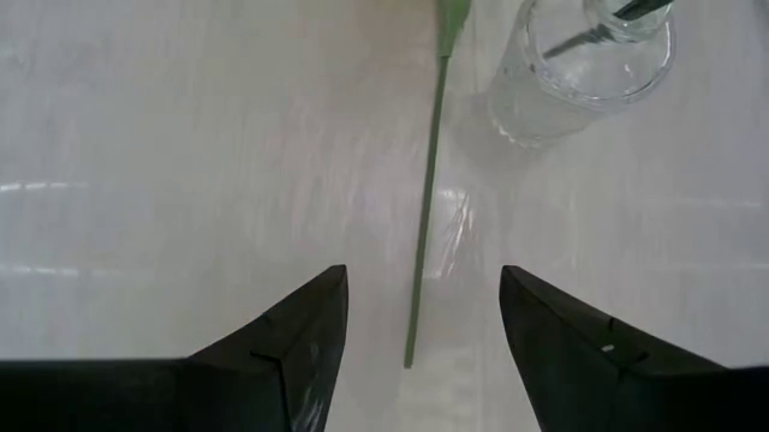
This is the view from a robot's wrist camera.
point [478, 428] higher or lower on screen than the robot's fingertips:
lower
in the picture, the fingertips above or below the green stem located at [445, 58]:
below
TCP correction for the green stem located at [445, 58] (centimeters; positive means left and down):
[-2.6, -6.4]
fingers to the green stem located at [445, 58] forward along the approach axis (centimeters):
18.0
